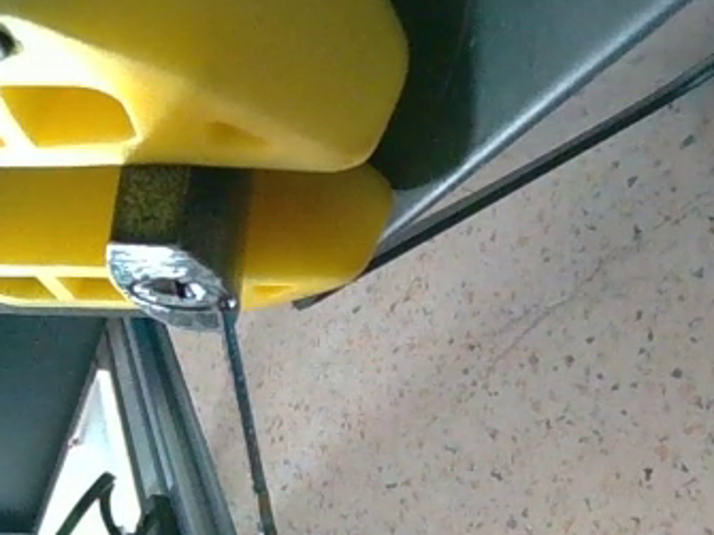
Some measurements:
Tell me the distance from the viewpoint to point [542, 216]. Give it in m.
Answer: 0.269
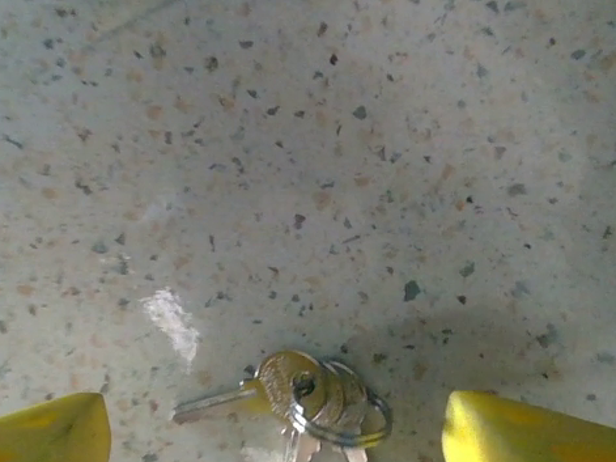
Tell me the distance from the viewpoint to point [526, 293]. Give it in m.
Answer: 0.105
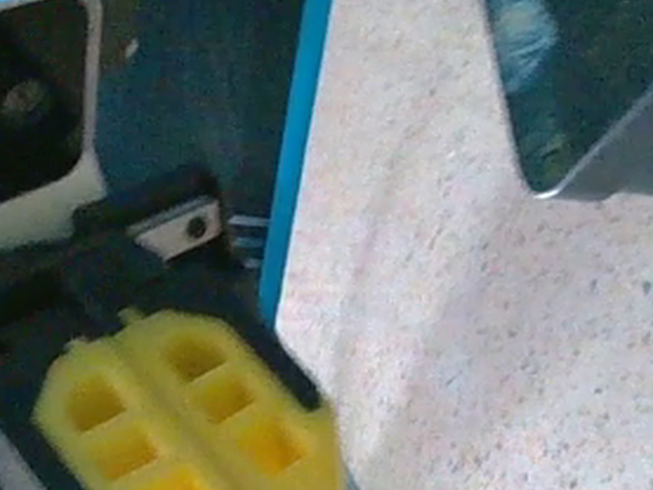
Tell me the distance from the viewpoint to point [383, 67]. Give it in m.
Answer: 0.516
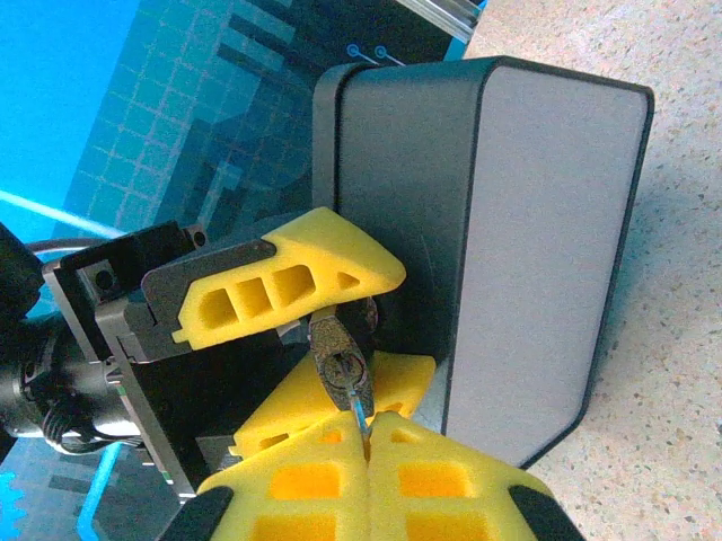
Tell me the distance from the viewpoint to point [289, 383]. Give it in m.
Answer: 0.147
